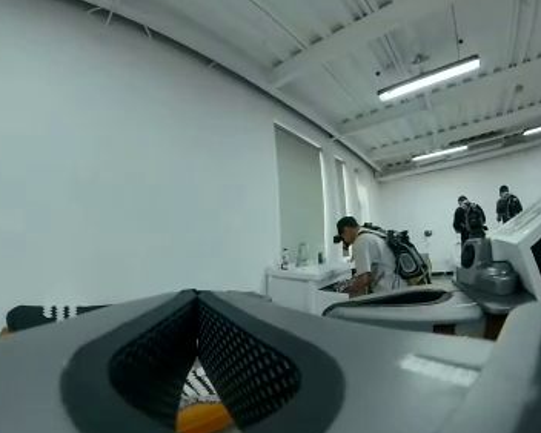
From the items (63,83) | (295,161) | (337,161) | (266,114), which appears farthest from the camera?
(337,161)

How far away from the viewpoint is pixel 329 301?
6.258 feet

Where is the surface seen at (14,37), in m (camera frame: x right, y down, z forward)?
(-1.413, -1.036, 0.553)

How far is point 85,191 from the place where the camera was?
992 mm

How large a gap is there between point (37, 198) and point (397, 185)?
638.9cm

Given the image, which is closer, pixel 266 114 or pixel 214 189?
pixel 214 189

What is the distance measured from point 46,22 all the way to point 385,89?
3.08 m

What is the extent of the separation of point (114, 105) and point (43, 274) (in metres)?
1.10

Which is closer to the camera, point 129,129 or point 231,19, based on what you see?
point 129,129

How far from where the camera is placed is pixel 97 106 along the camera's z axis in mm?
1037

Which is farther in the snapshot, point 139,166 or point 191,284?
point 191,284

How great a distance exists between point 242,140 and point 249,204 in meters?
0.61

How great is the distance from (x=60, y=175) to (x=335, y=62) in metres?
2.68

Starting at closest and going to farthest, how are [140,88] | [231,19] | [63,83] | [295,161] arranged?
[63,83]
[140,88]
[231,19]
[295,161]

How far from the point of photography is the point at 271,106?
100.54 inches

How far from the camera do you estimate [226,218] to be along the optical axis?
1.85m

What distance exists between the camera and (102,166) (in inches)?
42.21

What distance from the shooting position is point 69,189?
92.2cm

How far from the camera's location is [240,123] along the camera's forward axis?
6.841ft

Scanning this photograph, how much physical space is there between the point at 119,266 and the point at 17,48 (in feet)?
4.89

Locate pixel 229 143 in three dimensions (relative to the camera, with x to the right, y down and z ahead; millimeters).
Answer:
(-338, -638, 1947)

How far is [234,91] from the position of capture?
207.0cm

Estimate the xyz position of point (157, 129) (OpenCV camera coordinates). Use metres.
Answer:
(-0.753, -0.595, 1.378)
